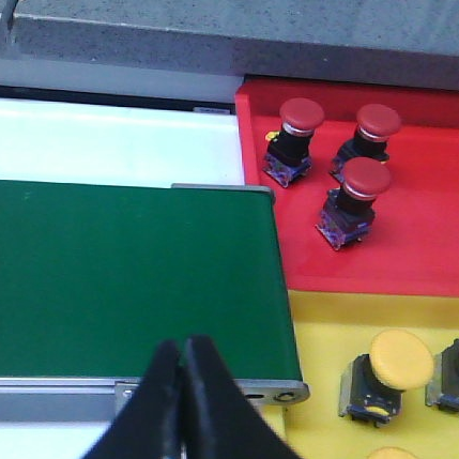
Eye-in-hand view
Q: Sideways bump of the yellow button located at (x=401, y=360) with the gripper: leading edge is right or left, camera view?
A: right
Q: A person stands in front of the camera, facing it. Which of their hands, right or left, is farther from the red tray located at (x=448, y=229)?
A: right
